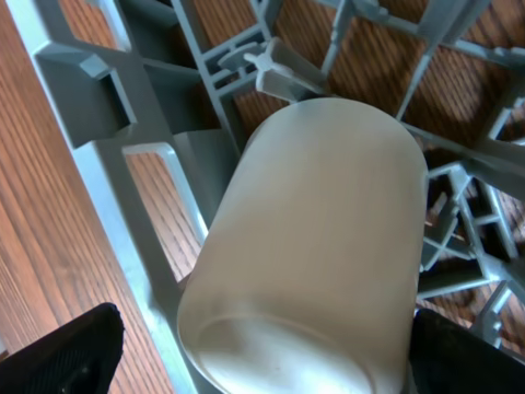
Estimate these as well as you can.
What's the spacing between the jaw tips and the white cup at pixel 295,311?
Estimated at 2.2 cm.

